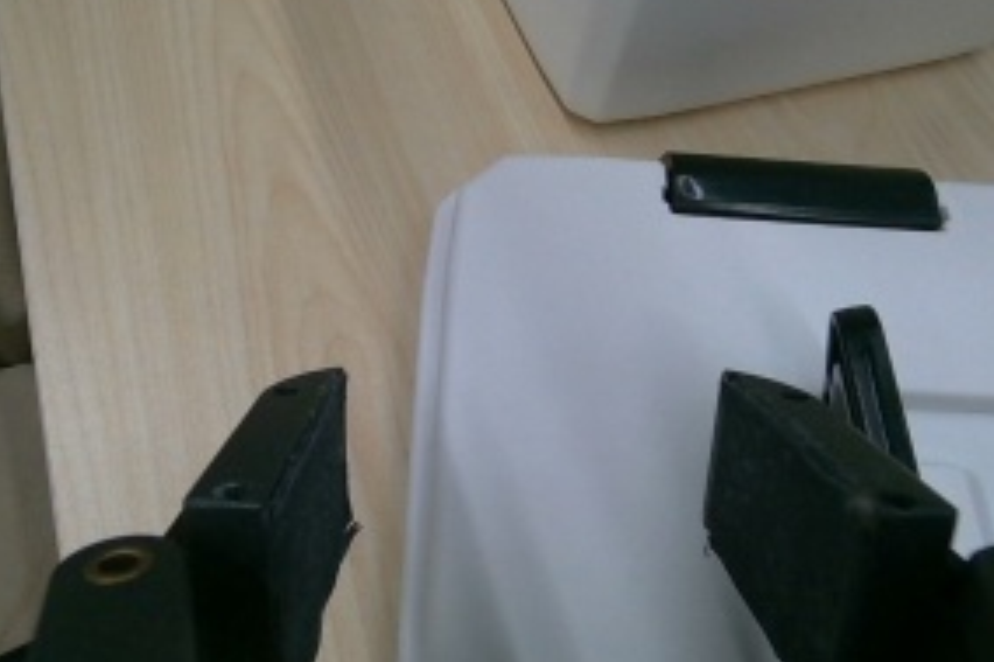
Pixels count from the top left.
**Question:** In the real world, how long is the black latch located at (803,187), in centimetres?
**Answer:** approx. 6.7 centimetres

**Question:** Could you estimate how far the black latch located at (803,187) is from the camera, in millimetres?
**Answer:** approx. 182 millimetres

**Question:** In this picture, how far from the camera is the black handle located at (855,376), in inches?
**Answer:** approx. 4.6 inches

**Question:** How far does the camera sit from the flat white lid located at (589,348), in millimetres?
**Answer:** approx. 163 millimetres

